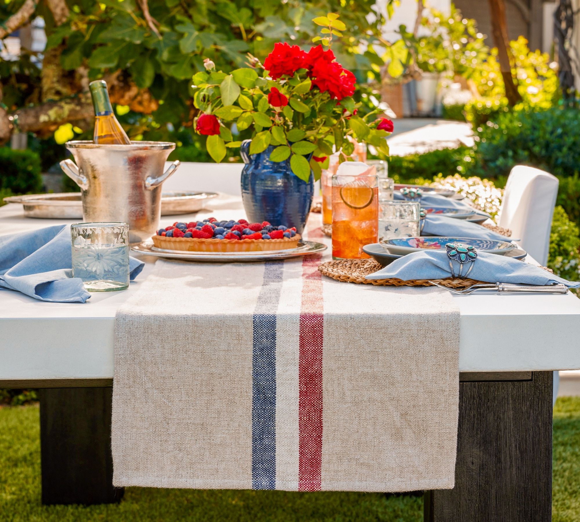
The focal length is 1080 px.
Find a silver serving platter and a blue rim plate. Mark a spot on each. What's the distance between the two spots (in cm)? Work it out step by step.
Silver serving platter: pixel (228, 255), depth ≈ 185.9 cm
Blue rim plate: pixel (390, 258), depth ≈ 174.6 cm
Difference in the image plane ≈ 26.8 cm
Depth difference = 185.9 - 174.6 = 11.3 cm
Straight-line distance = sqrt(difference in the image plane^2 + depth difference^2) = sqrt(26.8^2 + 11.3^2) = 29.1 cm
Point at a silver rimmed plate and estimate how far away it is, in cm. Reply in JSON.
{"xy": [75, 204], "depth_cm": 240.2}
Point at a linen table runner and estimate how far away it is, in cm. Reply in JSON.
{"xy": [283, 381], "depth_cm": 147.2}
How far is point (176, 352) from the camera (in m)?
1.47
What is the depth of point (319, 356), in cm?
147.1
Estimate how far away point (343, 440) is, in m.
1.48
